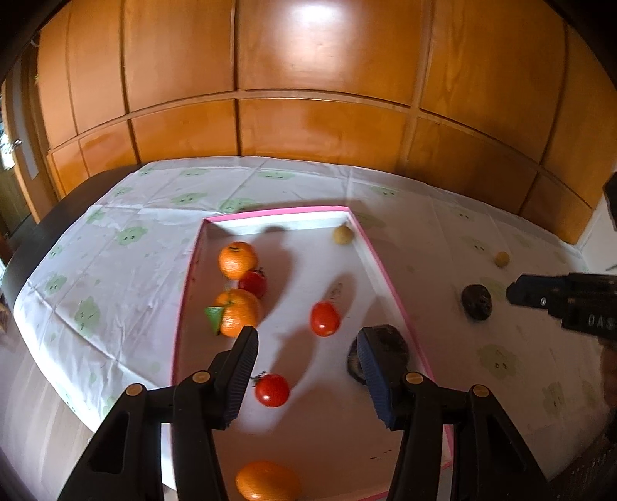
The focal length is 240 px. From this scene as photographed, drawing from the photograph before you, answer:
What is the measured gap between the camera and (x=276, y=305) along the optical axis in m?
0.219

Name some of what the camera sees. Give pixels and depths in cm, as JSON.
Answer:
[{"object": "dark rough fruit", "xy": [399, 344], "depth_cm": 15.9}, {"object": "small yellow fruit", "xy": [342, 234], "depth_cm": 27.1}, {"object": "wood-panelled wall", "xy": [309, 127], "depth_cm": 44.1}, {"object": "white tablecloth", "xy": [116, 278], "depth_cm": 23.3}, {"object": "pink-rimmed tray", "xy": [278, 213], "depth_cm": 28.3}]

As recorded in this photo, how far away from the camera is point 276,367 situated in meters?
0.177

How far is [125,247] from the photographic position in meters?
0.271

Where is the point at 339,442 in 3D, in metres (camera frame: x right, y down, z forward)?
(0.024, 0.125, 0.137)

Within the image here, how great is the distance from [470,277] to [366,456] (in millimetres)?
260

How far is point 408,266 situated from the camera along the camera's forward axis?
0.270 meters

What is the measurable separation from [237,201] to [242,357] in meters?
0.302

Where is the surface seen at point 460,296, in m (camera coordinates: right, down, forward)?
(0.186, 0.033, 0.243)

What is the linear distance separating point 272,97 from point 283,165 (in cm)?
16.2

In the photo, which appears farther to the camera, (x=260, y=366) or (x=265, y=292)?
(x=265, y=292)

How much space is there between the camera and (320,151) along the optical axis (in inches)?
18.73

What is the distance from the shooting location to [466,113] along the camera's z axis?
0.327 metres

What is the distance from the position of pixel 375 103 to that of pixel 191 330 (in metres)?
0.493

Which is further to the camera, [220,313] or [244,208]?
[244,208]

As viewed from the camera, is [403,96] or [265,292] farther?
[403,96]

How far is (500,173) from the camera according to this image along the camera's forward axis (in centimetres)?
39.0

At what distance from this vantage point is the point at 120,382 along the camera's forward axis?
0.146 m
